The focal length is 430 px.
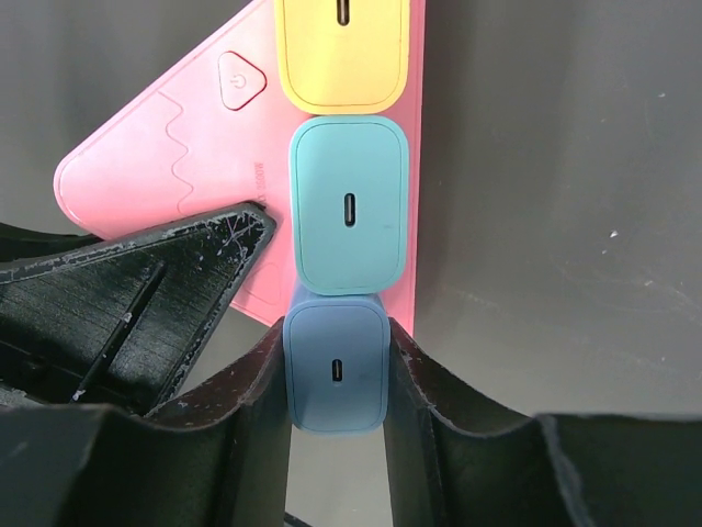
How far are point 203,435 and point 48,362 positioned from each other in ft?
0.405

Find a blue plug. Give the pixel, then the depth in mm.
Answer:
(336, 371), 95 mm

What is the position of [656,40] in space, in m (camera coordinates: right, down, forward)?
(0.091, -0.067, 0.126)

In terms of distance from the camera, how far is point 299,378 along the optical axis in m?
0.091

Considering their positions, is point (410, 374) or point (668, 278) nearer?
point (410, 374)

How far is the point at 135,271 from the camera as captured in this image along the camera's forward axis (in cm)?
12.7

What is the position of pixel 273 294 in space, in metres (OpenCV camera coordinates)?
(-0.027, 0.010, 0.150)

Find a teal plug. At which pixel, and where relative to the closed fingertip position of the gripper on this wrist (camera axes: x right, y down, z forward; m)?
(349, 220), offset (0.003, -0.032, -0.041)

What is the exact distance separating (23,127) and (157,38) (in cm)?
11.9

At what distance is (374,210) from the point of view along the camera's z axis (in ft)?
0.345

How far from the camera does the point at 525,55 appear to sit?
0.140 m

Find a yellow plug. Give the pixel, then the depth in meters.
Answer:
(340, 53), 0.091 meters

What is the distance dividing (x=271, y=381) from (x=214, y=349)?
0.548 ft

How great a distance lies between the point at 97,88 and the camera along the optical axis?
0.216 metres

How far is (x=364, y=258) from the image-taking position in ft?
0.356

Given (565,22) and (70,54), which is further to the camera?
(70,54)

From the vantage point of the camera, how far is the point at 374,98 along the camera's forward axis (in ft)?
0.308

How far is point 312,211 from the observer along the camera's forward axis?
0.107 m

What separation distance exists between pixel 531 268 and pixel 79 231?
0.252 meters

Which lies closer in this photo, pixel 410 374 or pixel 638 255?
pixel 410 374
